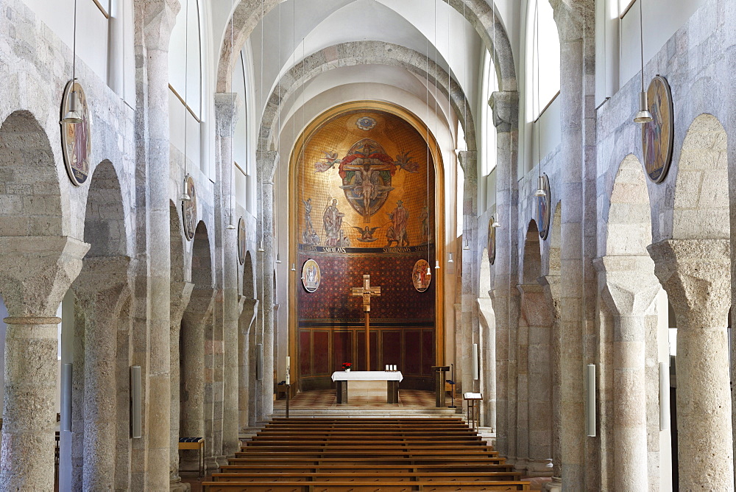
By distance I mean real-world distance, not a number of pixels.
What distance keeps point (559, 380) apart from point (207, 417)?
7.37m

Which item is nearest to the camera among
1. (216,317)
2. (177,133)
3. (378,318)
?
(177,133)

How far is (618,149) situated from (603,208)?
3.48 feet

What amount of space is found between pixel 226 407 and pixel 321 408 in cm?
794

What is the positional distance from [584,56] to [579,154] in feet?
4.75

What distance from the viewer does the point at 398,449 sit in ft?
46.5

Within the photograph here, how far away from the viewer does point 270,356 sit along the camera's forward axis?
24250 mm

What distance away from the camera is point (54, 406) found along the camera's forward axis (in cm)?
803

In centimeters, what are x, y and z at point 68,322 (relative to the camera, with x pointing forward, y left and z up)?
(1201, 463, -118)

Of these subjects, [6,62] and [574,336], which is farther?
[574,336]

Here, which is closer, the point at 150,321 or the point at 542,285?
the point at 150,321

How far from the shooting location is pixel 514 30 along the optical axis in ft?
54.0

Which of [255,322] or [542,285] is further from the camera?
[255,322]

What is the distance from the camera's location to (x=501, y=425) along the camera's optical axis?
1702 cm

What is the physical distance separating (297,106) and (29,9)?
801 inches

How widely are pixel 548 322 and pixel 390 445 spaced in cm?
417

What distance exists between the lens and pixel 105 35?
33.3 ft

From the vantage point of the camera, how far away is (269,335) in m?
24.2

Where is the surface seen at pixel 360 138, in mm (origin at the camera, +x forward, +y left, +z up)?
(30984, 308, 4292)

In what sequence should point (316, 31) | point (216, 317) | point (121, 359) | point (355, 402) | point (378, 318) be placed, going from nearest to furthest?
1. point (121, 359)
2. point (216, 317)
3. point (316, 31)
4. point (355, 402)
5. point (378, 318)

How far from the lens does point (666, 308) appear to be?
453 inches

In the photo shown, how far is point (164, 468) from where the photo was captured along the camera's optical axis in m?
10.9

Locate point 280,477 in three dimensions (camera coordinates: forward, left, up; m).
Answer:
(11.73, 1.31, -3.49)
